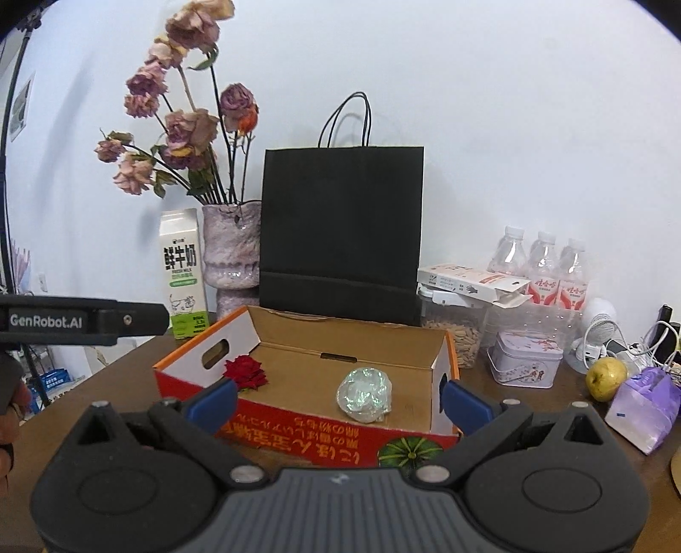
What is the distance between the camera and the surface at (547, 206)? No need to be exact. about 0.44 metres
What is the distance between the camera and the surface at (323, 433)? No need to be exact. about 0.27 metres
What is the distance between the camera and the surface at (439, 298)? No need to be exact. about 0.43 metres
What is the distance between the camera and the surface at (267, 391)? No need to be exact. about 0.41 metres
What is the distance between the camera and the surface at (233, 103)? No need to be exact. about 0.35 metres
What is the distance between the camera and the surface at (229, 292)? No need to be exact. about 0.54 metres
